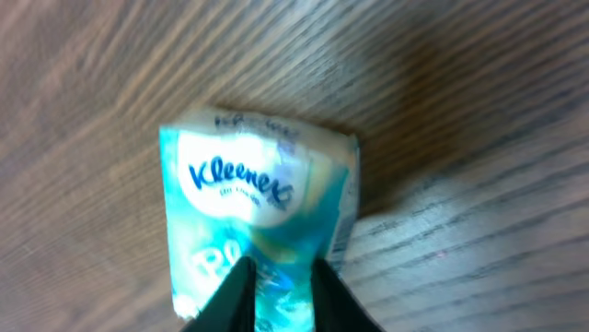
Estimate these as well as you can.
Can you tell how far the spot at (250, 76) is from the camera? Give it in centimetres.
Answer: 9.3 cm.
what is distance between the spot at (529, 192) and the spot at (488, 192)
Give it in centimetres.
Answer: 1.0 cm.
distance from camera to the spot at (488, 192)? Give it in centimetres.
Answer: 8.7 cm.
I'm wondering how far the spot at (250, 76) is from the spot at (498, 227). Give it in centimetres.
Answer: 8.9 cm.
The spot at (569, 94) to the spot at (281, 110), how far? Give it in centimetres.
Answer: 7.5 cm.
